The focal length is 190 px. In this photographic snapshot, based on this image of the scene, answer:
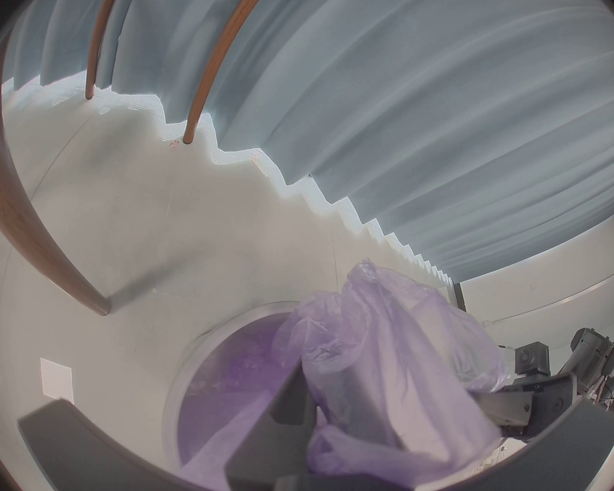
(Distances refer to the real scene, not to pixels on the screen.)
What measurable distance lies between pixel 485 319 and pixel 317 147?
245.9cm

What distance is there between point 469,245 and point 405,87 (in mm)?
1112

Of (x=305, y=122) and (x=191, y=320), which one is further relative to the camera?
(x=305, y=122)

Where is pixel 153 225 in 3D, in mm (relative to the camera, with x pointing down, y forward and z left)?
(-40, 306, 295)

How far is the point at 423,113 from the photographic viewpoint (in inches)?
13.93

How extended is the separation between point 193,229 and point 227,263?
0.101 meters

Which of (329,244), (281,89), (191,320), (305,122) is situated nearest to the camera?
(191,320)

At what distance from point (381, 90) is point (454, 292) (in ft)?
7.531

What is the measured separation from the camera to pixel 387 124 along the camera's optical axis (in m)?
0.408

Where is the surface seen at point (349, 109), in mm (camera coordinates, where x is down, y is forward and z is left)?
(-299, 358, -89)

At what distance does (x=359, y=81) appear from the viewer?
1.006 ft

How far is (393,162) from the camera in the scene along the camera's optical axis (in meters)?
0.468

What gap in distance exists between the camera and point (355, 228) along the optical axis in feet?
2.510

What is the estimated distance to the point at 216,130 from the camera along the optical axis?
41.5 centimetres

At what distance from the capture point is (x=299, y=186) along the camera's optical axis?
2.056ft

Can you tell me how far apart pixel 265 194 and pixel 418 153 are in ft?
1.550

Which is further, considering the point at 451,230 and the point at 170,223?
the point at 451,230

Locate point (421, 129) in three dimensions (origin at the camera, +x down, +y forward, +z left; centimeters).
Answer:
(-29.1, 37.9, -28.0)

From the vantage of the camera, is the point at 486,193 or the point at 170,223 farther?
the point at 486,193

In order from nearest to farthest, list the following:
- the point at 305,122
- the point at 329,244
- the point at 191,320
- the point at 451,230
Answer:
1. the point at 191,320
2. the point at 305,122
3. the point at 329,244
4. the point at 451,230

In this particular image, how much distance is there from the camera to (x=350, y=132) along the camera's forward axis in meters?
0.427

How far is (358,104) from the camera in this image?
0.345m

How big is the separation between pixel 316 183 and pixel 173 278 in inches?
19.41
